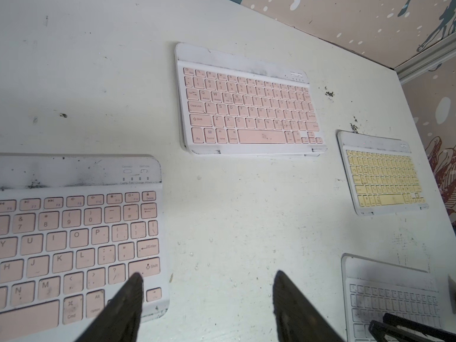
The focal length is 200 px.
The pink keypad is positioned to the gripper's left.
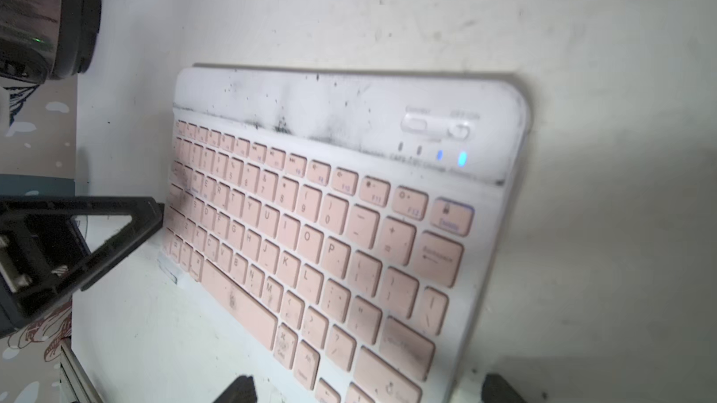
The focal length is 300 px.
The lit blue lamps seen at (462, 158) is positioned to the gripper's right.
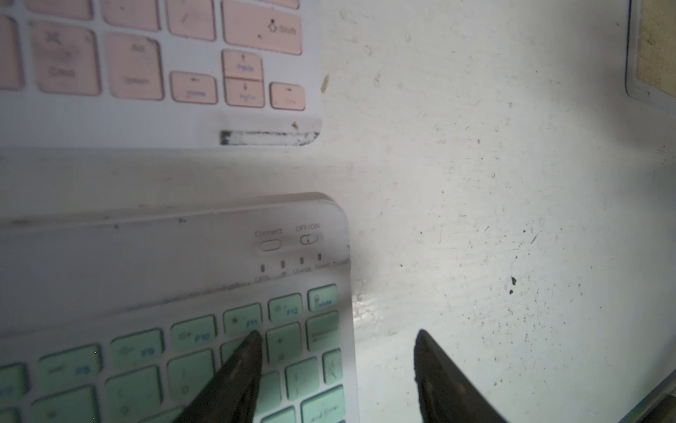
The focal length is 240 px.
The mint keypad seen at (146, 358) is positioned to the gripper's left.
